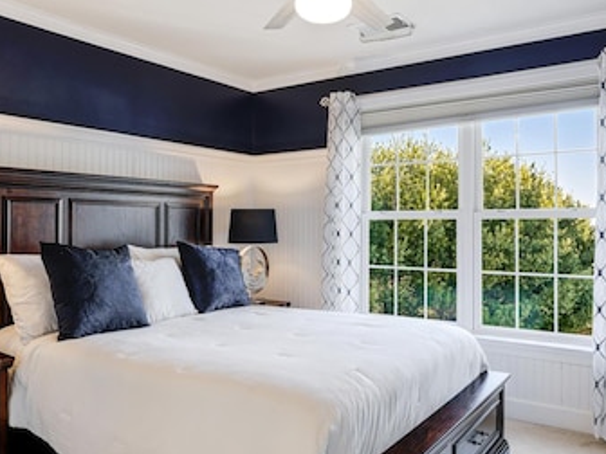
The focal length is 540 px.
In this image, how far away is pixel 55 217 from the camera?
3.36 m

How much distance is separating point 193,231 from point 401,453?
2.73 metres

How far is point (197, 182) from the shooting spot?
14.6ft

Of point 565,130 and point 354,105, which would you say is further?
point 354,105

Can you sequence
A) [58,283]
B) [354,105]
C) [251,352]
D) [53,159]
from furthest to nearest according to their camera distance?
[354,105]
[53,159]
[58,283]
[251,352]

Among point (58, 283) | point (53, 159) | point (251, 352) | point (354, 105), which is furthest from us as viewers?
point (354, 105)

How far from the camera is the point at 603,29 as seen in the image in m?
3.35

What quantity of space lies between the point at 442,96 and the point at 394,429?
263 cm

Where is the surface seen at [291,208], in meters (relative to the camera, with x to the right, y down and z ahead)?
(-0.10, -0.16, 4.74)

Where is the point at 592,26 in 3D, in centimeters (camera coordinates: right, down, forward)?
(183, -127, 337)

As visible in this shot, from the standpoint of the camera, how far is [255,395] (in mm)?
1800

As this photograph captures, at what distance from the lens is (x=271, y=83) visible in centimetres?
487

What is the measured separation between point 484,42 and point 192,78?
2.30 metres

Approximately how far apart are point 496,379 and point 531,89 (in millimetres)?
1929

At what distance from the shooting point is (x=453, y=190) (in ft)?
13.2

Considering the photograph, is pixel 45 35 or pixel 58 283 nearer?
pixel 58 283

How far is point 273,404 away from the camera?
1.75m

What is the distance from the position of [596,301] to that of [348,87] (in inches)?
96.8

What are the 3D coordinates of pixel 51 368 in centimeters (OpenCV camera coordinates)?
(-115, 65, 248)

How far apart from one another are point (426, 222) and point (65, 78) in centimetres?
274

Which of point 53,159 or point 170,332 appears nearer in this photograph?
point 170,332

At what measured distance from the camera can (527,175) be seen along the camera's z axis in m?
3.73

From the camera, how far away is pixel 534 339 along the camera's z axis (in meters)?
3.64
